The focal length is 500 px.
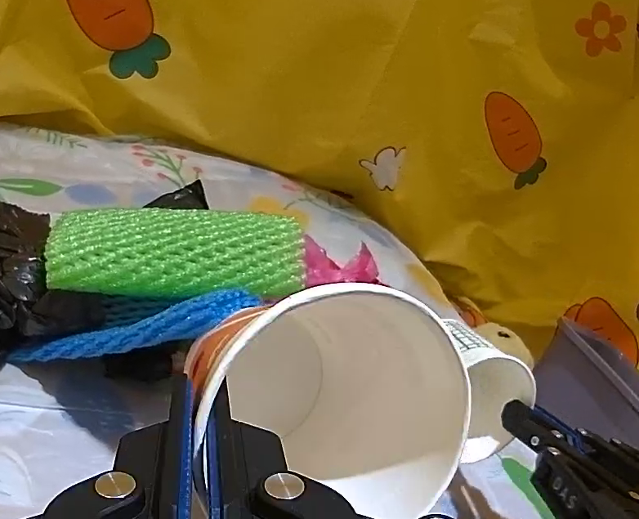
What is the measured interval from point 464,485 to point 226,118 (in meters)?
0.42

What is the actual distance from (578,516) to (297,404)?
0.420 feet

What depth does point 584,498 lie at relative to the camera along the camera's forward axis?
16.3 cm

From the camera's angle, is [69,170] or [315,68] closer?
[69,170]

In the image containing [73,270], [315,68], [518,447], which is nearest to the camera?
[73,270]

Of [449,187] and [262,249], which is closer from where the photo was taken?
[262,249]

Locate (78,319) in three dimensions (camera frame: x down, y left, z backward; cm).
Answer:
(2.7, 10.8, -20.5)

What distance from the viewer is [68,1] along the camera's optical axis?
1.301 ft

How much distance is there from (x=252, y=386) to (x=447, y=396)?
6.5cm

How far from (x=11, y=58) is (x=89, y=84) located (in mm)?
111

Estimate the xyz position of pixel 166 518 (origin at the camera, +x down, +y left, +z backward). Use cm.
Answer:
(4.3, 2.3, -7.1)

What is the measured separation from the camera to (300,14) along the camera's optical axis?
1.474ft

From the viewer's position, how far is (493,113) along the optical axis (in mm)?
651

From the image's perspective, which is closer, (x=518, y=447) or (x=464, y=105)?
(x=518, y=447)

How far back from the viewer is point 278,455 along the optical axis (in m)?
0.09

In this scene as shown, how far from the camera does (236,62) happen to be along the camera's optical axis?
0.48m

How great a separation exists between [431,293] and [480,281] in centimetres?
29.3

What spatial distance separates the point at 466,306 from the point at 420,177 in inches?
9.77

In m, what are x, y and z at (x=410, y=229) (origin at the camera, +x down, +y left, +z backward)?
(-0.040, -0.125, -0.668)

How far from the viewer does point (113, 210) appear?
0.21 m

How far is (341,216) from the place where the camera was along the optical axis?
0.56m

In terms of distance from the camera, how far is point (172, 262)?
20.8 centimetres

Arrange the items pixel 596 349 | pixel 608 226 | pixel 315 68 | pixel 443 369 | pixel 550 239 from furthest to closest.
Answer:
pixel 550 239 > pixel 608 226 > pixel 596 349 > pixel 315 68 > pixel 443 369
